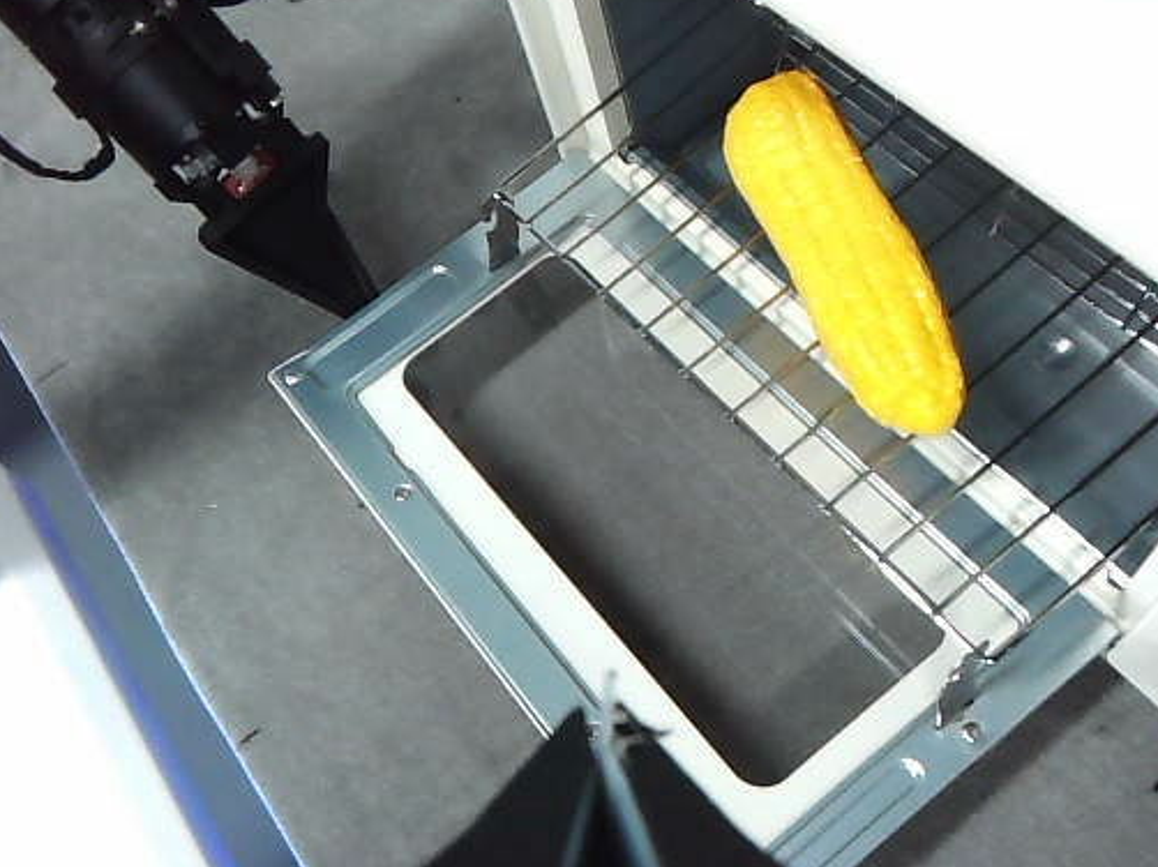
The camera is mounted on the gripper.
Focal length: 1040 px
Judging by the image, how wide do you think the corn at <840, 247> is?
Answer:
The span of the corn at <840, 247> from edge to edge is 4 cm.
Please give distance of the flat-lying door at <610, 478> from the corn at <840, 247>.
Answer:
The distance separating the flat-lying door at <610, 478> and the corn at <840, 247> is roughly 14 cm.
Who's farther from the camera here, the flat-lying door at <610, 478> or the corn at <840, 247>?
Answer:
Of the two, the flat-lying door at <610, 478> and the corn at <840, 247>, the farther is the flat-lying door.
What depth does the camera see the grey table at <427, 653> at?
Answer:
From the viewpoint of this photo, the grey table at <427, 653> is 42 cm away.
